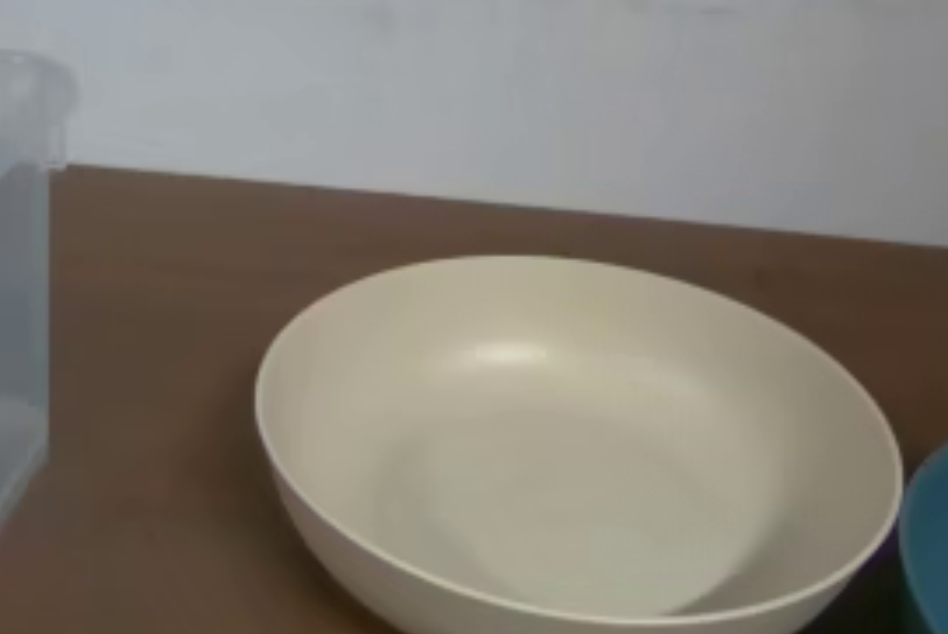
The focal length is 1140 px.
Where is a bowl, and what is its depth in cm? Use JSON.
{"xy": [585, 464], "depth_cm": 41.2}
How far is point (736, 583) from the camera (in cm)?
35.9
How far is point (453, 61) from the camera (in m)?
0.59
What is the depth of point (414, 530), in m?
0.38
